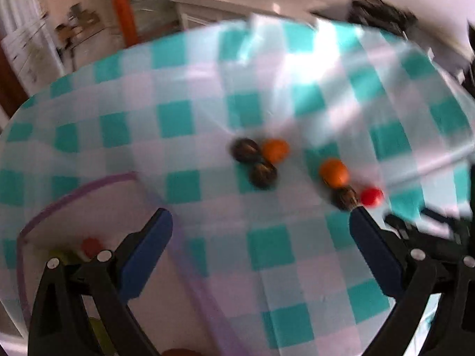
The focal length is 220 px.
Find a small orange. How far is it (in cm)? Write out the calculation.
Pixel: (335, 174)
Endpoints: (324, 160), (344, 186)
Size in the image = √((344 − 324)² + (186 − 160)²) = 33 px
Actual size ≈ 4.8 cm
Distance = focal length × actual size ÷ size in the image = 220 × 4.8 ÷ 33 = 32.0 cm
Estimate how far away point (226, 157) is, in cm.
34.8
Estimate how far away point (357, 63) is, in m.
0.354
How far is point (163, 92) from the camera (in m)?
0.310
